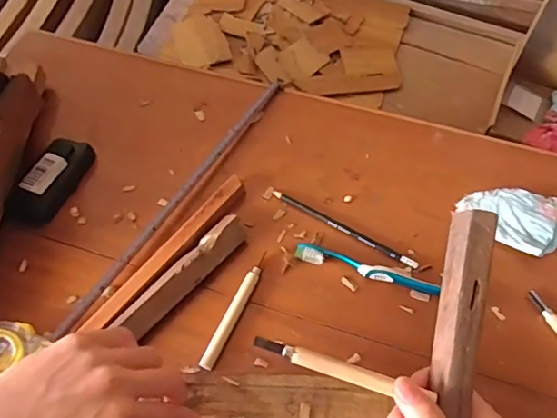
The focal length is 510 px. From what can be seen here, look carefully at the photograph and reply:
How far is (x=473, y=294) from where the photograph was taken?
1.134ft

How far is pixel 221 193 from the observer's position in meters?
0.559

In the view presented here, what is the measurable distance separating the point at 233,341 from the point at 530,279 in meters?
0.301

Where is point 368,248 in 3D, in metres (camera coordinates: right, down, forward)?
(0.094, 0.041, 0.531)

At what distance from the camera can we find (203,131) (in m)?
0.634

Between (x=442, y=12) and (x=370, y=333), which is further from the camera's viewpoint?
(x=442, y=12)

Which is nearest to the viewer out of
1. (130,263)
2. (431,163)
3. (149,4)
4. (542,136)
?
(130,263)

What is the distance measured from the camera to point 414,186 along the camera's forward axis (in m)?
0.570

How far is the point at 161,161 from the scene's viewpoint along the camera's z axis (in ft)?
1.993

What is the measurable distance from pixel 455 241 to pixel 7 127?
466 mm

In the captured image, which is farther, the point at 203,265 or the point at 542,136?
the point at 542,136

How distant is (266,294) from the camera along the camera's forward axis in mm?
509

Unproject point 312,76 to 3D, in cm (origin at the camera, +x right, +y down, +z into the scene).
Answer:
(5.6, -21.8, 84.6)

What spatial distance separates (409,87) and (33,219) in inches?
23.55

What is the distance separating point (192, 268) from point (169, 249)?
34 millimetres

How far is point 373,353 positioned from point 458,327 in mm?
147

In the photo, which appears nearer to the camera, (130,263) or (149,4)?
(130,263)

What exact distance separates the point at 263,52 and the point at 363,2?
22.5 cm

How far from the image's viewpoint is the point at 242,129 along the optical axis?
2.030 ft

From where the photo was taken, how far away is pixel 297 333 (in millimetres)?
488

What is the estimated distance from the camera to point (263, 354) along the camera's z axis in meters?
0.476

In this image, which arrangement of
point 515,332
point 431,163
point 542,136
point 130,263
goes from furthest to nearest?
point 542,136, point 431,163, point 130,263, point 515,332

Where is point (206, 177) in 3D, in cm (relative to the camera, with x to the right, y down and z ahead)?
(-8.1, -3.6, 59.1)
